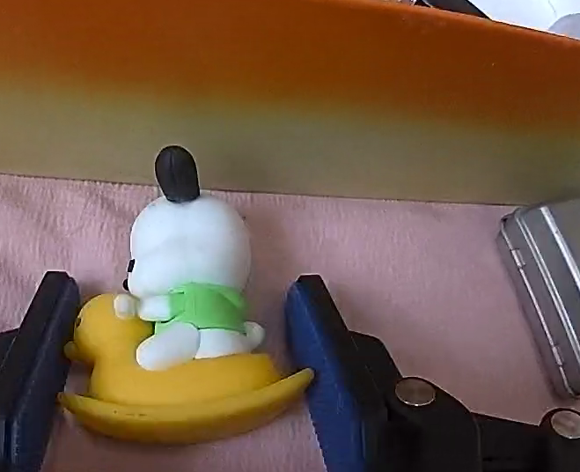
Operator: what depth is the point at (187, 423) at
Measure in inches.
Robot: 3.7 inches
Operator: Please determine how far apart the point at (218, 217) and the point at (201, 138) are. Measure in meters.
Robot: 0.019 meters
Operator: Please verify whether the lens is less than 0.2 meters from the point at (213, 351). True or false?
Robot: True
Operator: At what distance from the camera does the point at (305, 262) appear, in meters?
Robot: 0.136 meters
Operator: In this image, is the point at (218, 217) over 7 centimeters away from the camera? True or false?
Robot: True
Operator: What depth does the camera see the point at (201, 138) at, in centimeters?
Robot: 11.9 centimeters
